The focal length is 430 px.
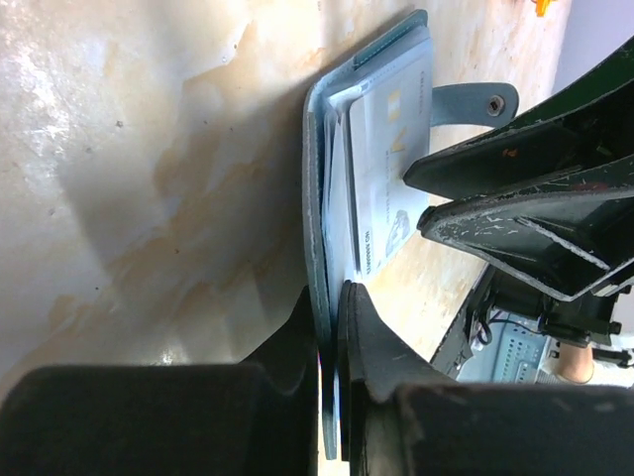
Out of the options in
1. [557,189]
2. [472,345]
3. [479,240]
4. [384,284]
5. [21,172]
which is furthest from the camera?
[472,345]

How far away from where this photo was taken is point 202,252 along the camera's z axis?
0.121 metres

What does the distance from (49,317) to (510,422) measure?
91mm

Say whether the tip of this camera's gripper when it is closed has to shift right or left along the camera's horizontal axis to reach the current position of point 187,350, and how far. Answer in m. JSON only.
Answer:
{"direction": "left", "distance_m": 0.045}

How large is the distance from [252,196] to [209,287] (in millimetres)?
30

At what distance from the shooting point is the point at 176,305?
11.8 centimetres

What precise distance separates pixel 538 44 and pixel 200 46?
46.2 centimetres

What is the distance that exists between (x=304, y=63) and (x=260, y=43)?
0.021 meters

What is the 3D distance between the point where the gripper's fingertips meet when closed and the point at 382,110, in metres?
0.068

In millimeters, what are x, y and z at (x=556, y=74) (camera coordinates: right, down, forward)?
(380, -258, 656)

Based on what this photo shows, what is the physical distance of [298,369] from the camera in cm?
7.8

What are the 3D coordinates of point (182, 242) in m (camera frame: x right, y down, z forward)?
(-0.035, 0.001, 0.114)

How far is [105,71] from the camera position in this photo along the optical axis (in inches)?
3.40

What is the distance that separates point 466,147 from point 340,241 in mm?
68

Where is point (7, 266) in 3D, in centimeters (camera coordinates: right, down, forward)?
(-5.7, 0.5, 8.1)

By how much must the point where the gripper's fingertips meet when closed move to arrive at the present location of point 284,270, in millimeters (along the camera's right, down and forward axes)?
(-19, -8, 9)

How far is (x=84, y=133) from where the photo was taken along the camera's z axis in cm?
8.6

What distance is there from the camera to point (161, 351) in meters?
0.118

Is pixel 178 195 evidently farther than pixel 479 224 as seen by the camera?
No

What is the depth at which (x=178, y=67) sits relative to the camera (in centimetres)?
9.9

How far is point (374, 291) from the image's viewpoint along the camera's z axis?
23.7cm

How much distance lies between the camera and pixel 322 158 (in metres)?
0.139

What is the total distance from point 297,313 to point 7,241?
65 millimetres

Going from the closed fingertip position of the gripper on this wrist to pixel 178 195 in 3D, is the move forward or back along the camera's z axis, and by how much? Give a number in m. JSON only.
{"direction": "back", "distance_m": 0.040}

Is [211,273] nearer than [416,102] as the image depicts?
Yes

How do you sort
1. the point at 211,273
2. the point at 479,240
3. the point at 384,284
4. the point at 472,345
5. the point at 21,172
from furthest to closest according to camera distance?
the point at 472,345, the point at 384,284, the point at 479,240, the point at 211,273, the point at 21,172

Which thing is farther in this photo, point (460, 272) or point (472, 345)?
point (472, 345)
